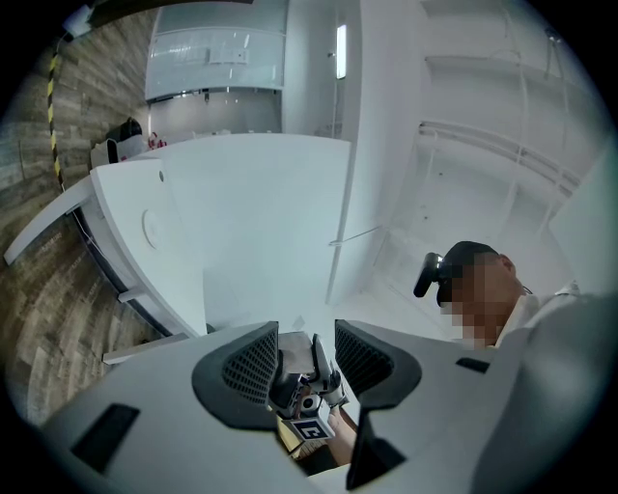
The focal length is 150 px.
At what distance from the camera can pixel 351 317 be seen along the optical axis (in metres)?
2.47

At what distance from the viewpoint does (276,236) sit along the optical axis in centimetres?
129.8

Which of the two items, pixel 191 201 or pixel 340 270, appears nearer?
pixel 191 201

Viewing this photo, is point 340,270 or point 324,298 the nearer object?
point 340,270

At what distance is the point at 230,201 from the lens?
931 millimetres

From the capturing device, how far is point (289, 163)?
3.339ft

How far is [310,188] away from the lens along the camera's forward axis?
1.23 metres

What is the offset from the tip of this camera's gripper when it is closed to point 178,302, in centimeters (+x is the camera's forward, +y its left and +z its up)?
(36.9, 57.6, -18.3)

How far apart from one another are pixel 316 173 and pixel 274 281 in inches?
46.42

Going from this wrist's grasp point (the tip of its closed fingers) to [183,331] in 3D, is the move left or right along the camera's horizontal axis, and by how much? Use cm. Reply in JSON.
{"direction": "left", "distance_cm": 57.4}

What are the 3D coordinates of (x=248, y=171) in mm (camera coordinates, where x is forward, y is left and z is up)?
(896, 424, 529)

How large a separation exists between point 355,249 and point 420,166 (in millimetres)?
1578

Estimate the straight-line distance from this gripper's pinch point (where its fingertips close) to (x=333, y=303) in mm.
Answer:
2648

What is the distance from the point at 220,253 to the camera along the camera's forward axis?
1077 mm

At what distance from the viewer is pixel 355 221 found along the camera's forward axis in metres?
1.71

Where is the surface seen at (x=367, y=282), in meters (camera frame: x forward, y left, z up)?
(2.880, -1.194, -0.723)

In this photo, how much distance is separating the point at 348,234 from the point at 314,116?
8.713 ft

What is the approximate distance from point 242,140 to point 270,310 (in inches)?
72.18

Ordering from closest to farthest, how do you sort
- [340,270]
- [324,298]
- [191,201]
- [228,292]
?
[191,201] < [228,292] < [340,270] < [324,298]

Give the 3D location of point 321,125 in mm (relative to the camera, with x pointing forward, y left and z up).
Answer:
(2486, -226, 2516)

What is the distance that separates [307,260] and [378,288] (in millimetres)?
1866

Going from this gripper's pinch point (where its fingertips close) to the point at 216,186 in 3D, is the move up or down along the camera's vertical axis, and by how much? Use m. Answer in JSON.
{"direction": "up", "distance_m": 0.461}

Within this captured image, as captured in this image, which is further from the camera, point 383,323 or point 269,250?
point 383,323

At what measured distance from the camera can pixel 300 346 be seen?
0.822 ft

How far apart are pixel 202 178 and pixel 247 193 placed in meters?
0.32

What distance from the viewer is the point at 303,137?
0.96m

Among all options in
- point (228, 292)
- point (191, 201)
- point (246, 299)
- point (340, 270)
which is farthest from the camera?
point (340, 270)
